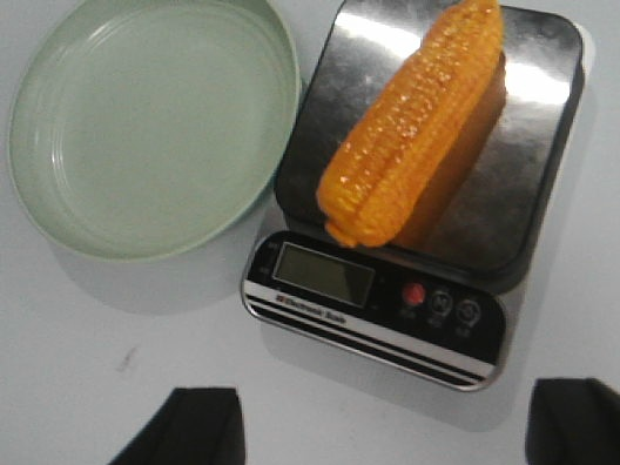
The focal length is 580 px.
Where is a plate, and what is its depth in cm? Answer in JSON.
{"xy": [155, 108], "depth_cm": 38.0}
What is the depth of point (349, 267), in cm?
30.6
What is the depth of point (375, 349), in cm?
29.4
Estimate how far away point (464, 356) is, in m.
0.28
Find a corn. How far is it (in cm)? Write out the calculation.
Position in the image: (373, 181)
Edges: (378, 97), (453, 143)
Apparent span = √((453 − 378)² + (143 − 97)²) = 88 px
Physical span ≈ 4.1 cm
Distance from the camera = focal length × physical span / apparent span = 580 × 4.1 / 88 = 27.0 cm
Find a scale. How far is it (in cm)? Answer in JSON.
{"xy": [426, 304], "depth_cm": 29.3}
